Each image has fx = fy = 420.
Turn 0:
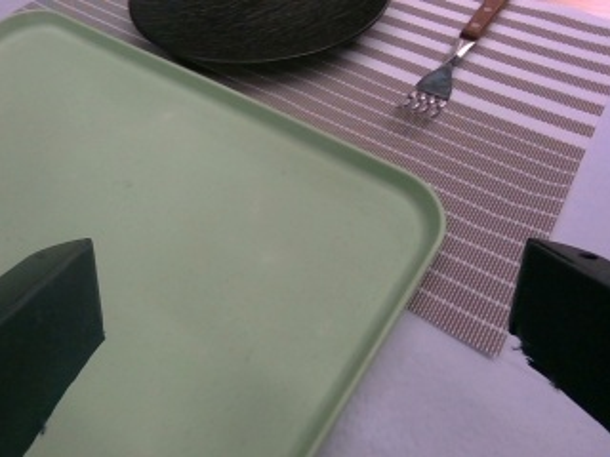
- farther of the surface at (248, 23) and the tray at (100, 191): The surface at (248, 23).
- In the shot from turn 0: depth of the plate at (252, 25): 316 mm.
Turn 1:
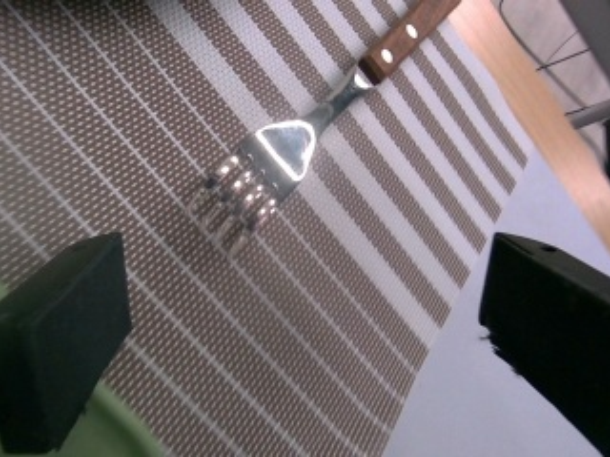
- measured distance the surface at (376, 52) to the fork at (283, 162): 66 mm.
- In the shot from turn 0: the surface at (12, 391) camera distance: 57 mm.
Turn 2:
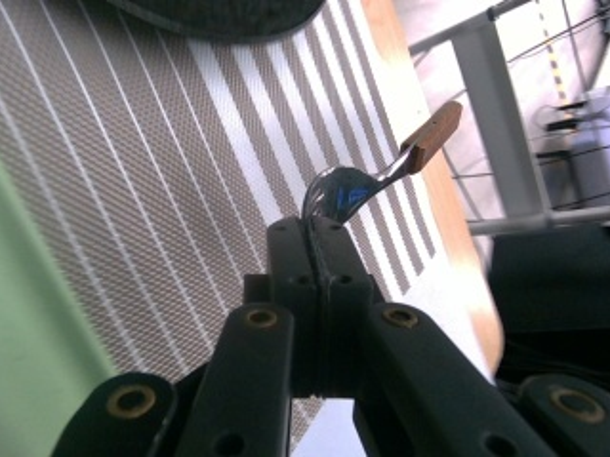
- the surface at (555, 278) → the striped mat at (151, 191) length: 1570 mm.
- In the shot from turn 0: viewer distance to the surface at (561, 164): 255 mm.
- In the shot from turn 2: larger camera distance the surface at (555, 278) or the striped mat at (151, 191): The surface at (555, 278).
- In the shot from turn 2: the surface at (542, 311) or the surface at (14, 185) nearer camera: The surface at (14, 185).
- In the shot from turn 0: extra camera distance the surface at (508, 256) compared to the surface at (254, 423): 48 mm.
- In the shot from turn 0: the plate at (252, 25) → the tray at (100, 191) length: 177 mm.
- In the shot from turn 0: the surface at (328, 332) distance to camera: 192 mm.
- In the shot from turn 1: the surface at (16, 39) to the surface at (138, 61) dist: 32 mm.
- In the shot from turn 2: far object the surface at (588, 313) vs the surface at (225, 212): The surface at (588, 313).
